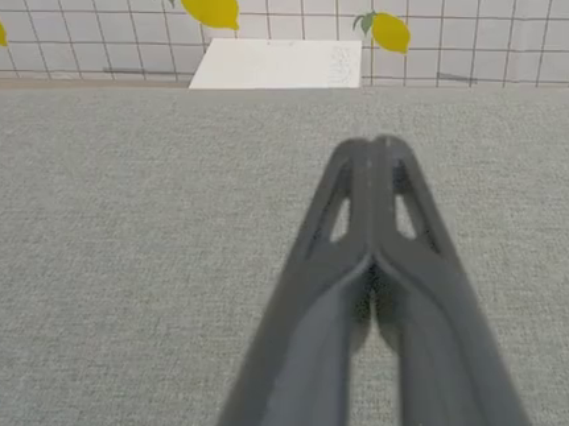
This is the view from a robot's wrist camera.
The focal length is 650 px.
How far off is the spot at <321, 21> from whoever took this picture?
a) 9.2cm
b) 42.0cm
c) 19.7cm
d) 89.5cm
d) 89.5cm
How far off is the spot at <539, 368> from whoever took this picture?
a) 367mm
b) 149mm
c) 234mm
c) 234mm
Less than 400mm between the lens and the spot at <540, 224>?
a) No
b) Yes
b) Yes
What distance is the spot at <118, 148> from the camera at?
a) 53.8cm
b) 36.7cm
b) 36.7cm
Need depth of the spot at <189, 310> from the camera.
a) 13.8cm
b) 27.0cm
b) 27.0cm
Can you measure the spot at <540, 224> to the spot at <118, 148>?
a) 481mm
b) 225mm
b) 225mm
